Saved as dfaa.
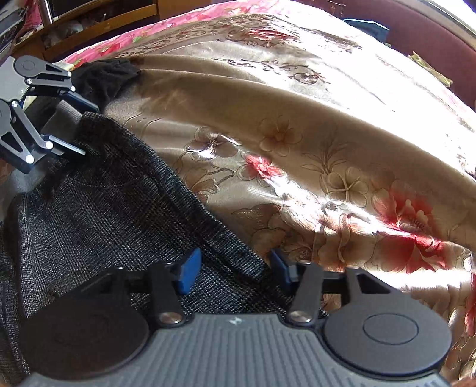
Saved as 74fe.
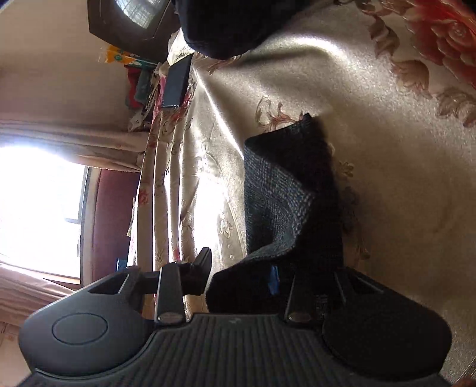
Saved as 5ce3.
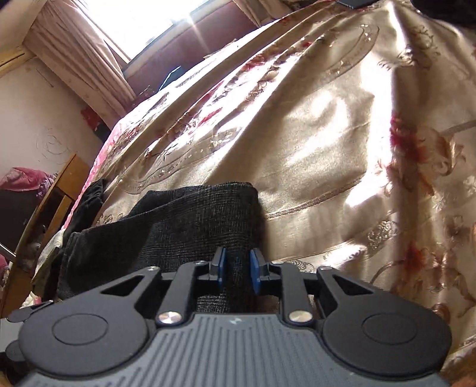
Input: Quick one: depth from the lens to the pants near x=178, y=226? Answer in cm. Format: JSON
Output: {"estimate_cm": 19.0}
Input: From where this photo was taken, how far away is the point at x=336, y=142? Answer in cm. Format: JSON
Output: {"estimate_cm": 18.7}
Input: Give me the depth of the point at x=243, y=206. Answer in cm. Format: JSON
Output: {"estimate_cm": 16.9}
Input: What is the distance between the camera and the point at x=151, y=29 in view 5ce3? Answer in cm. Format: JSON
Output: {"estimate_cm": 170.8}
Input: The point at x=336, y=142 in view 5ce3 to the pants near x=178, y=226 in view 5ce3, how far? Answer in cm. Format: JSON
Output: {"estimate_cm": 16.2}
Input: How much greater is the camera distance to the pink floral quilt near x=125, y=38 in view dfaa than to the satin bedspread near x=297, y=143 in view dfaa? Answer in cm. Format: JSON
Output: {"estimate_cm": 26.3}
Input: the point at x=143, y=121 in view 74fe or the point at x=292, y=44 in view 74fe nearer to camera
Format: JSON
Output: {"estimate": "point at x=292, y=44 in view 74fe"}
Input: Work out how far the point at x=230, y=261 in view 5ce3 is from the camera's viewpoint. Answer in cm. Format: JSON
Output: {"estimate_cm": 14.3}
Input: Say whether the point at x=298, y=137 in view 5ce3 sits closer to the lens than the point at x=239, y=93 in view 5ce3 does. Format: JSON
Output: {"estimate": true}
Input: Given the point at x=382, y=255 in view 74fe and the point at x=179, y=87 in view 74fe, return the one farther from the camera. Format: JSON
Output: {"estimate": "point at x=179, y=87 in view 74fe"}
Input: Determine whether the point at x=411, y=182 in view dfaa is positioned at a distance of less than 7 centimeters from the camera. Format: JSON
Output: {"estimate": false}
